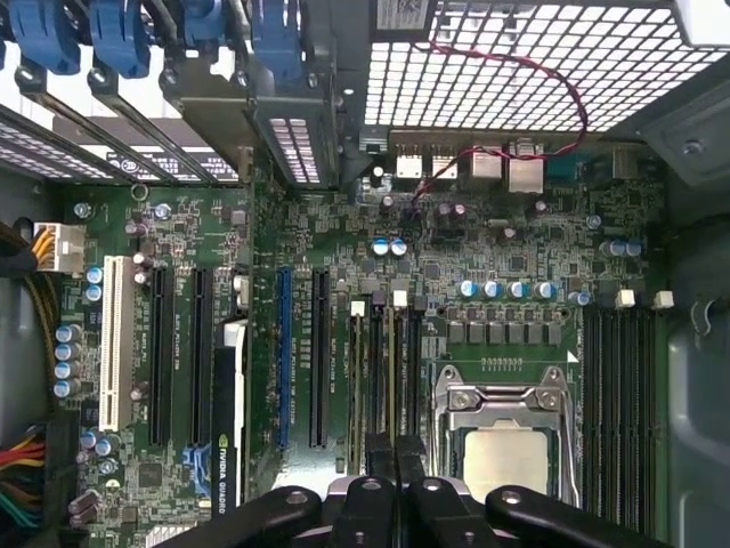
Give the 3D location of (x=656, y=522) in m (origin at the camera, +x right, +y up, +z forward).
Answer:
(0.155, -0.127, 0.236)

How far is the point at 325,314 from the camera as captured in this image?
0.761 feet

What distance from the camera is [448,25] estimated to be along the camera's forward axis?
0.399ft

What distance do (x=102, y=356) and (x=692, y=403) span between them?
29.8cm

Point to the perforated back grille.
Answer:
[513, 69]

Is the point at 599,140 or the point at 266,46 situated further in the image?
the point at 599,140

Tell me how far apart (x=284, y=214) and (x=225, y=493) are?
0.132 metres

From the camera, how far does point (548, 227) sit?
0.795 feet

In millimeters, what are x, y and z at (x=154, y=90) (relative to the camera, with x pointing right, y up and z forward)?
(-62, 57, 134)

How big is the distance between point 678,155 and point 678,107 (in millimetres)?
22

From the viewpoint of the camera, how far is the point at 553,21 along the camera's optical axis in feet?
0.394

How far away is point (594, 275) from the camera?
242 millimetres

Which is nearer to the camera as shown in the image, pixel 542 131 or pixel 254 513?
pixel 254 513

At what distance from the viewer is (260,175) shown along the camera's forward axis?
0.173 m

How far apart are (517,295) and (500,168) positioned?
65 millimetres

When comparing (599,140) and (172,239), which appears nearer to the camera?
(599,140)

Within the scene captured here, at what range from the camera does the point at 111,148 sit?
18.1 cm

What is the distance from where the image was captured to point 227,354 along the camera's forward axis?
166 mm
